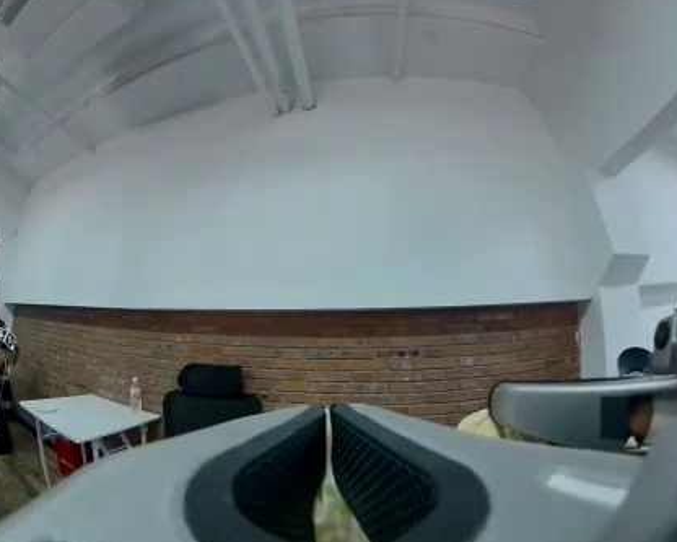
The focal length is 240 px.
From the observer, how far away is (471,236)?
1.225m

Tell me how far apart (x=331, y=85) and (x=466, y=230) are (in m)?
1.412

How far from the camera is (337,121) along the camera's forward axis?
1.487 m

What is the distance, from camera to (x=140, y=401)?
1196 millimetres

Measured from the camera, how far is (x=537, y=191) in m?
1.270

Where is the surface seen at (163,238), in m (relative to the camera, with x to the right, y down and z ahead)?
(-1.125, -0.226, 1.374)

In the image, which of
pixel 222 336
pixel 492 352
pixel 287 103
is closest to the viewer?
pixel 492 352

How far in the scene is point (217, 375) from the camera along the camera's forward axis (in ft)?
3.669

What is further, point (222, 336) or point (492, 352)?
point (222, 336)

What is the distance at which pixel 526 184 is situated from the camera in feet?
4.218

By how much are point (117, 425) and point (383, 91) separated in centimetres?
270.3

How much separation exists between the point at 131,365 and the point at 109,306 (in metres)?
0.434

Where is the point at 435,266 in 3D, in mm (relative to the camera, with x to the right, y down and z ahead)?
(490, -28, 1200)

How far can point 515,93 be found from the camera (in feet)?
4.929

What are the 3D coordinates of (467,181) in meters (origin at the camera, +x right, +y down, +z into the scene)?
(0.752, -0.528, 1.311)

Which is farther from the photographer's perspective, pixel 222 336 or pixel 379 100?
pixel 379 100

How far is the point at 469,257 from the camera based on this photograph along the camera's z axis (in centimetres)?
119.7

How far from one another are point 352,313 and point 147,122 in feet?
8.022

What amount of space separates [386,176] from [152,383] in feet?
6.377

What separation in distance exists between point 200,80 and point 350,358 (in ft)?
7.321

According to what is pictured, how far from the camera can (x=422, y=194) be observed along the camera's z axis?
4.285 ft

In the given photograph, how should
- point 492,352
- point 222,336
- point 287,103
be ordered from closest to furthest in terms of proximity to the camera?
point 492,352 → point 222,336 → point 287,103

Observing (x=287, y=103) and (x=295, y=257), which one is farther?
(x=287, y=103)
